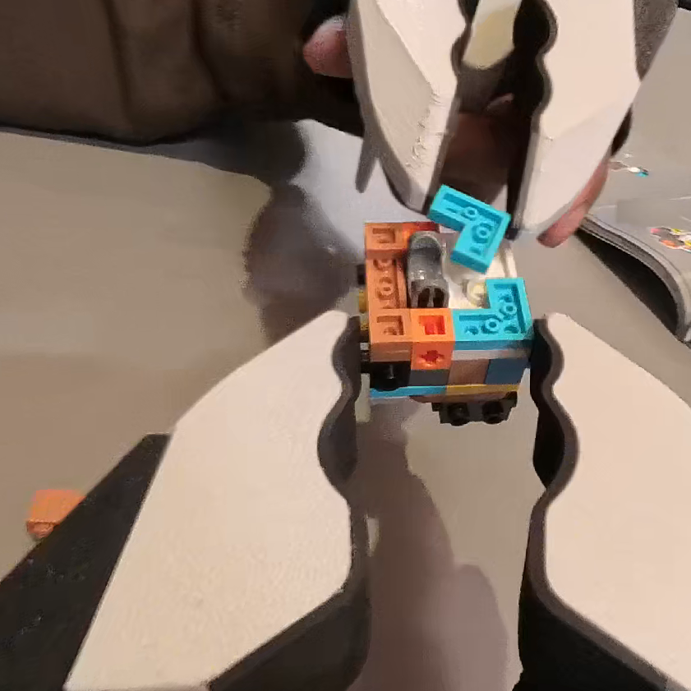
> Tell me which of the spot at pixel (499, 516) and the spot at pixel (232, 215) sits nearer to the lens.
The spot at pixel (499, 516)
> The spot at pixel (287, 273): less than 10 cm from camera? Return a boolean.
False
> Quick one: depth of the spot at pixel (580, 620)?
Around 6.5 cm
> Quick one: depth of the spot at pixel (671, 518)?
Around 7.6 cm
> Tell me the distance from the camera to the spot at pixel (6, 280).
Around 25.0 cm
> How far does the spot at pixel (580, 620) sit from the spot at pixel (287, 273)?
Around 22.3 cm
